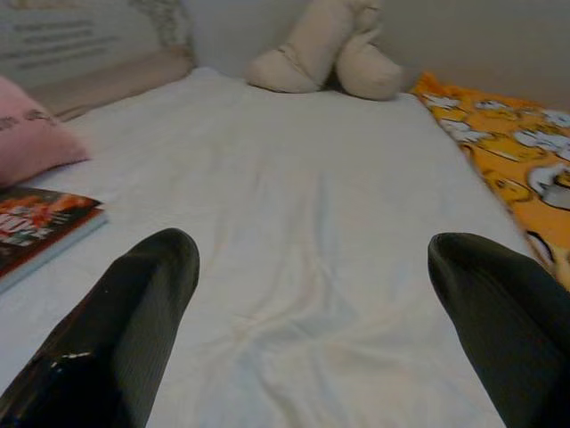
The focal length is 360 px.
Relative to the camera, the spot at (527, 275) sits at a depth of 7 cm.
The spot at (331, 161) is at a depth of 61 cm.
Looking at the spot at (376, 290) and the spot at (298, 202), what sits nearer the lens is the spot at (376, 290).
